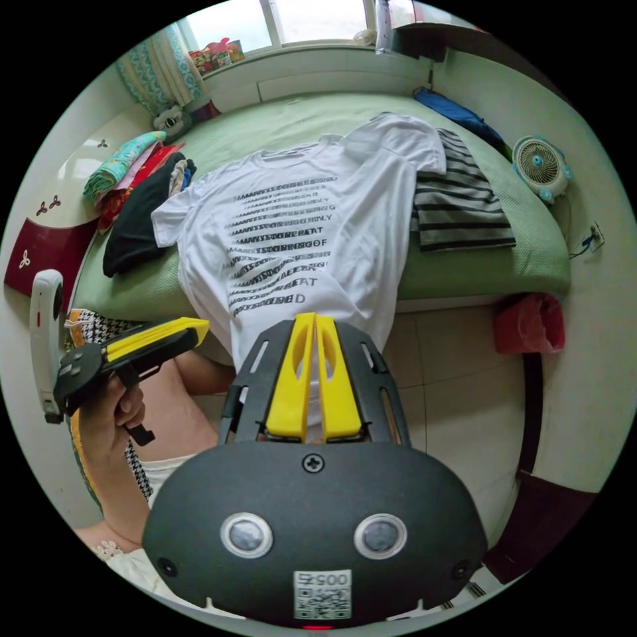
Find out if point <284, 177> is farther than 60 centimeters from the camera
No
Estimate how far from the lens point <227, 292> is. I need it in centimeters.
Point <227, 292> sits about 33.5 centimeters away.
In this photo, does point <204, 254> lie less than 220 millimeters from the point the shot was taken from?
No
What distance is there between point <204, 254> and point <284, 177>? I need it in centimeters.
Close to 27.2 centimeters.
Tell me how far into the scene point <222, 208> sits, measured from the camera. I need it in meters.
About 0.386 meters from the camera.
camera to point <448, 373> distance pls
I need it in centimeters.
67.2 centimeters, roughly.
